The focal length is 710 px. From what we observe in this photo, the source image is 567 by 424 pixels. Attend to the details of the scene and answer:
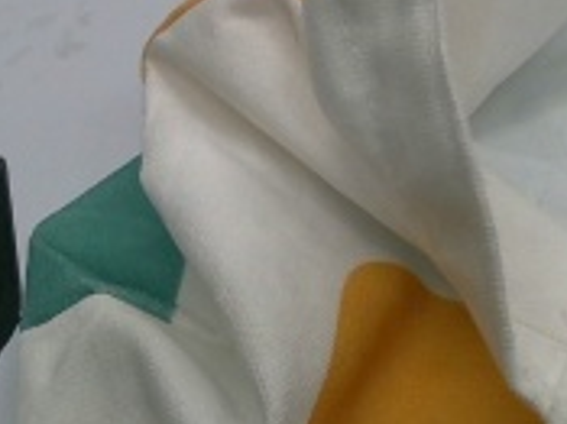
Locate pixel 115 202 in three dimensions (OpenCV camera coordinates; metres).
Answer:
(-0.048, -0.003, 0.197)

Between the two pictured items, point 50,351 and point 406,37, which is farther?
point 50,351

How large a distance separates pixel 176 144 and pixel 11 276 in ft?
0.269

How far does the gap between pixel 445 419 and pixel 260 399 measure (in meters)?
0.047

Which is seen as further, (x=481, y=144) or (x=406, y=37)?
(x=481, y=144)

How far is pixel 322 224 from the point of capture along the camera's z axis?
16.9 cm

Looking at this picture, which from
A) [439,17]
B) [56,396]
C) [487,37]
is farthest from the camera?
[487,37]

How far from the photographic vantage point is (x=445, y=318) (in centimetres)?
17.3

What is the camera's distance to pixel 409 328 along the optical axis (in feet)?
0.559

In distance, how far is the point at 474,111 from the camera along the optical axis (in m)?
0.232

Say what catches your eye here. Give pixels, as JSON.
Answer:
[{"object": "bag", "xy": [409, 244]}]

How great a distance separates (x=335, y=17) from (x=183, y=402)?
82 mm

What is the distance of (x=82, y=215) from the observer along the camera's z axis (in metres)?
0.194

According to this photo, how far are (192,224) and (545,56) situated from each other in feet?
0.513

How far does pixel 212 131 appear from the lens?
179 mm

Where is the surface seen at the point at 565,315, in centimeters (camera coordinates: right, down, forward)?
(5.7, 2.1, 14.8)

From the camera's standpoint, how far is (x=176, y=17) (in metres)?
0.190

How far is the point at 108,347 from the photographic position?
0.512 feet
